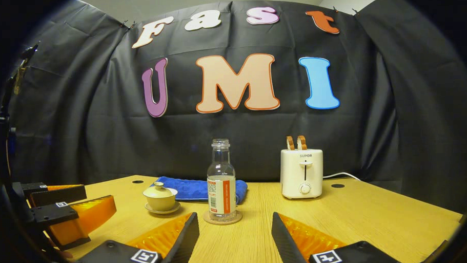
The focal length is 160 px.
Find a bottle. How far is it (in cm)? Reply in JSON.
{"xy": [220, 178], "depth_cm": 31.6}
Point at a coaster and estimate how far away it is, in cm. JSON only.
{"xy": [206, 214], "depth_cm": 34.7}
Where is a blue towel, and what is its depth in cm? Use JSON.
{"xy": [193, 188], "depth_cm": 48.6}
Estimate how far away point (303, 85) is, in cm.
62.1
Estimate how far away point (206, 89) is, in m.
0.645
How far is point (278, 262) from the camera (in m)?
0.169
